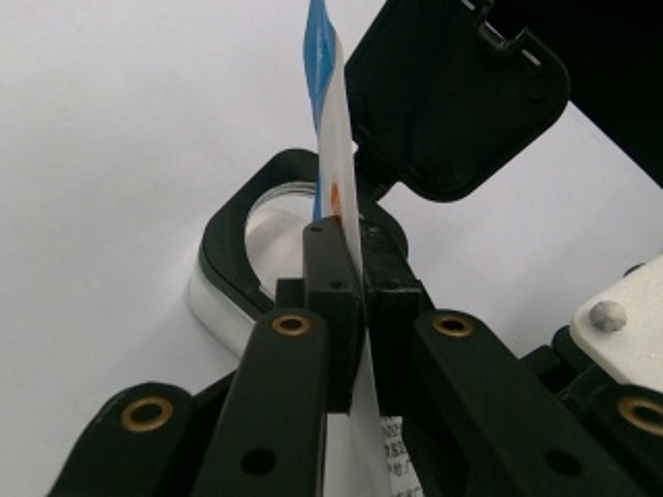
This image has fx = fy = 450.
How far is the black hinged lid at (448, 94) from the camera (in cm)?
17.3
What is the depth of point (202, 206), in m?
0.263
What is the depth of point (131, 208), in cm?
24.9
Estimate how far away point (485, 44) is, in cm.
15.3
